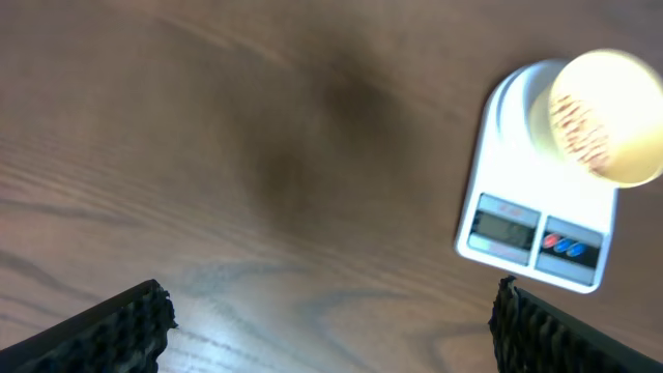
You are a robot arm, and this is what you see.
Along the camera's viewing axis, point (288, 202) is 0.307 m out.
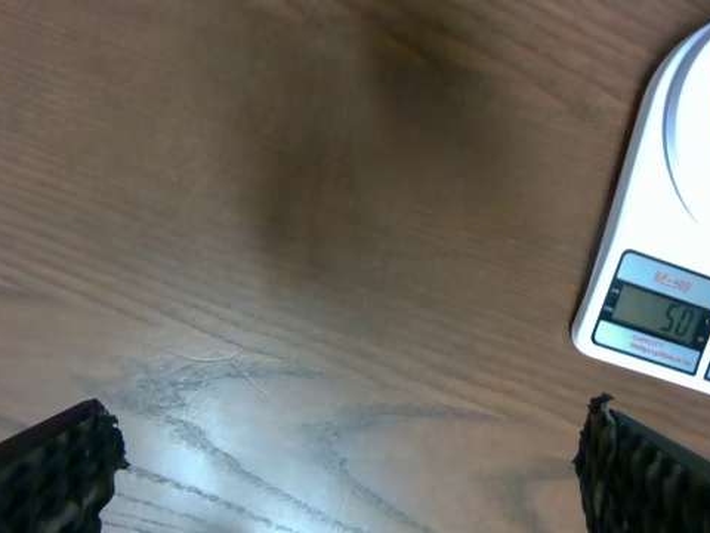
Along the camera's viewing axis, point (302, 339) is 0.260 m out.
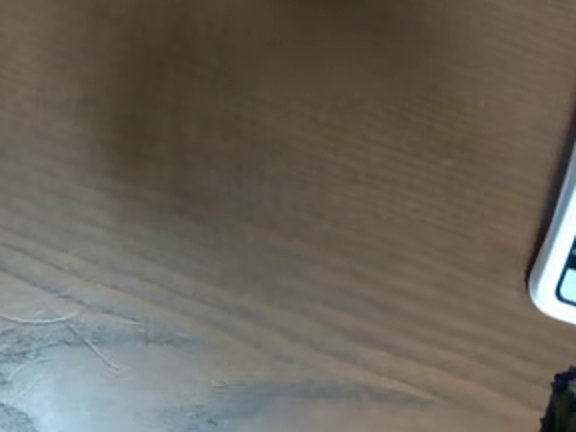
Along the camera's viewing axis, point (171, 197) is 0.256 m out.
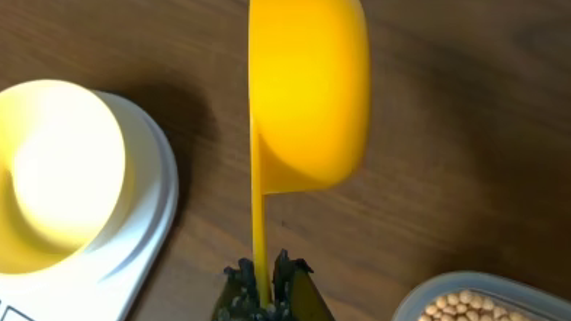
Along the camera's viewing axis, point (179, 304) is 0.324 m out.
